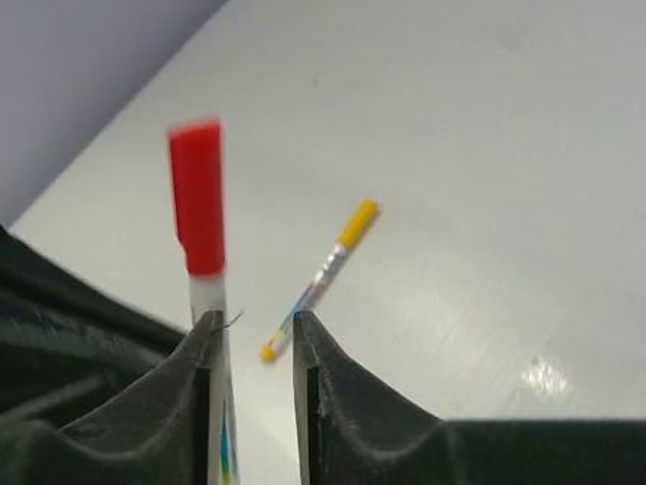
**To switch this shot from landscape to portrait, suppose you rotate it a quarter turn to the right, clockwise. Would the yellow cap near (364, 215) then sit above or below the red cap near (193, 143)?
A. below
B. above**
A.

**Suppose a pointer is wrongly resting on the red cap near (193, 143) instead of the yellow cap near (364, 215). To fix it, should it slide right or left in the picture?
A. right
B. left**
A.

